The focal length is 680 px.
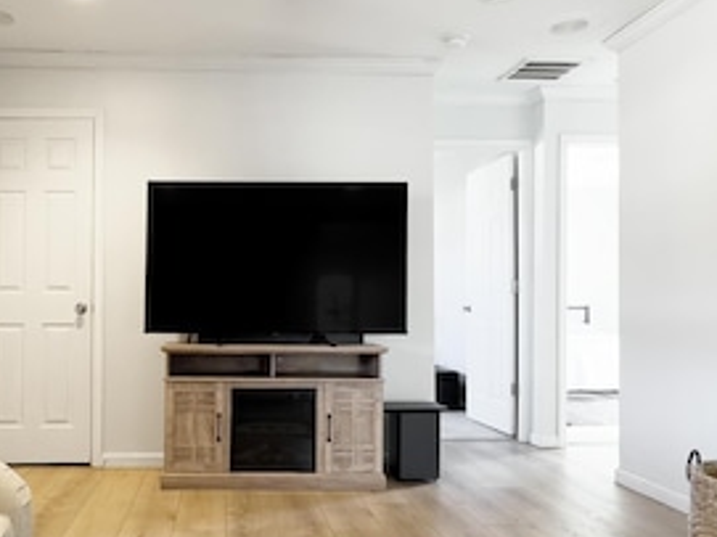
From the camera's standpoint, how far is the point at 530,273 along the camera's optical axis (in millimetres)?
4895

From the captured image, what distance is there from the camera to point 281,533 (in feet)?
9.03

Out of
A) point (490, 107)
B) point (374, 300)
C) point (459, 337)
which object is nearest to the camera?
point (374, 300)

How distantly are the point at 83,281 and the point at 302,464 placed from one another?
165 cm

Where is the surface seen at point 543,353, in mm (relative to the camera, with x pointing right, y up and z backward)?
(1213, -604, -4847)

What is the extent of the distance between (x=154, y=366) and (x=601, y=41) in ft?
10.2

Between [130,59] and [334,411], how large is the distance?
2.33m

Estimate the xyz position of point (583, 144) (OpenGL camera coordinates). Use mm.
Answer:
(1485, 829, -5032)

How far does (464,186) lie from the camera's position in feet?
21.4

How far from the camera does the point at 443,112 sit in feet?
16.8

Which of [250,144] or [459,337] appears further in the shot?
[459,337]

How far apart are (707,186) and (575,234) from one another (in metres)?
5.04

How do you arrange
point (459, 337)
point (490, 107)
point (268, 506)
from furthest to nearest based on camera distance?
1. point (459, 337)
2. point (490, 107)
3. point (268, 506)

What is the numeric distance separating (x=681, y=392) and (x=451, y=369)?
3420 mm

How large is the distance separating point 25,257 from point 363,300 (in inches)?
77.8

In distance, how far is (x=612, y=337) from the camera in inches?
315

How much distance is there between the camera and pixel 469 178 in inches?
235

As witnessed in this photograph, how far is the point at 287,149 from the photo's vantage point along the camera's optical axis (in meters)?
4.06

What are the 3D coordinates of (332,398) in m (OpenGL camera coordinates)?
(-0.17, -0.69, -3.55)

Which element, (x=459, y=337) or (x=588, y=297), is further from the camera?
(x=588, y=297)

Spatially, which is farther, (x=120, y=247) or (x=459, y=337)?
(x=459, y=337)

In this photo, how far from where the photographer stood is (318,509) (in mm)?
3138

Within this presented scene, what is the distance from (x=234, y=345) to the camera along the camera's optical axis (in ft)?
11.8
